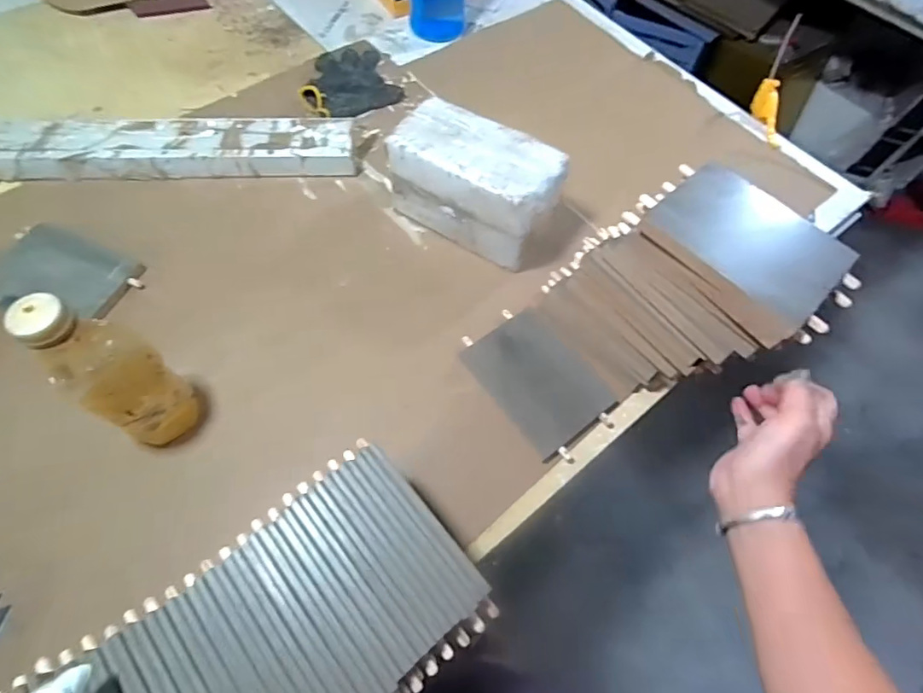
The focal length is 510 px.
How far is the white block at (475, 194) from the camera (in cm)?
64.1
